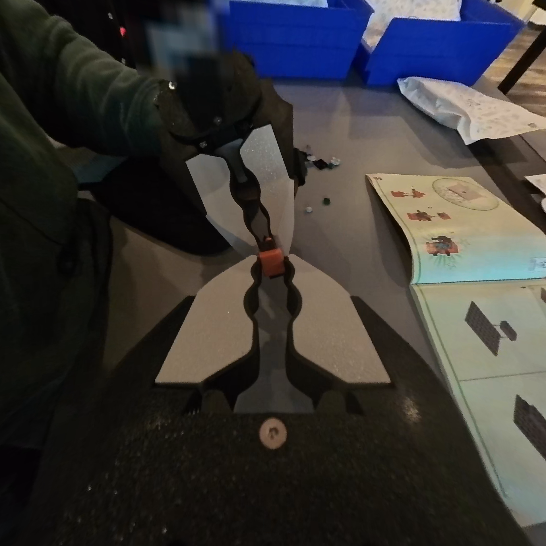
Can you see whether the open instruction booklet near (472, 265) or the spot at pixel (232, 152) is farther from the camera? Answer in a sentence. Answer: Of the open instruction booklet near (472, 265) and the spot at pixel (232, 152), the one with the larger depth is the open instruction booklet near (472, 265).
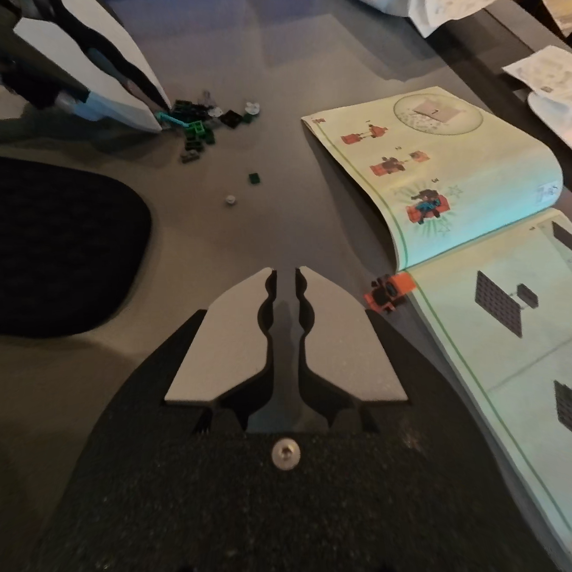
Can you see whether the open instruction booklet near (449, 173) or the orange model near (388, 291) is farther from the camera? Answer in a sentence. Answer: Of the open instruction booklet near (449, 173) and the orange model near (388, 291), the one with the larger depth is the open instruction booklet.
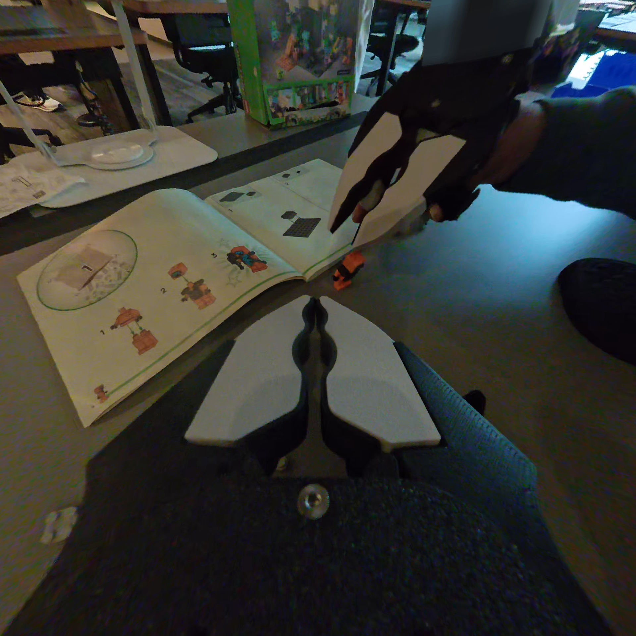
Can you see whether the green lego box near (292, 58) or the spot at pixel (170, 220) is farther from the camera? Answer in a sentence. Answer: Of the green lego box near (292, 58) and the spot at pixel (170, 220), the one with the larger depth is the green lego box near (292, 58).
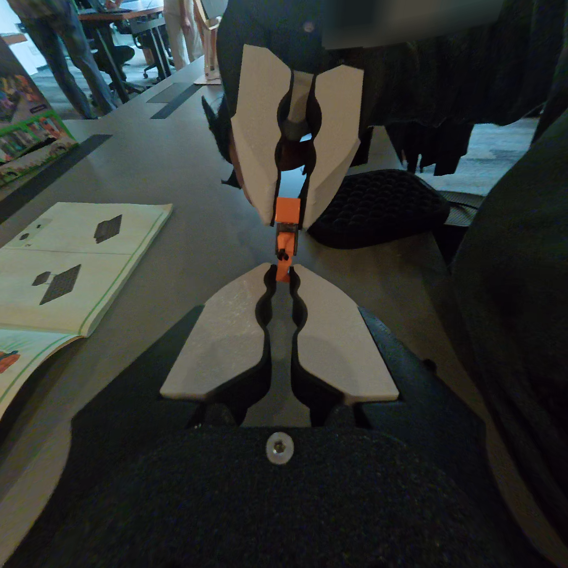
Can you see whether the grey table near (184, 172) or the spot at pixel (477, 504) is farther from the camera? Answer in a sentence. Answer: Of the grey table near (184, 172) and the spot at pixel (477, 504), the one with the larger depth is the grey table near (184, 172).
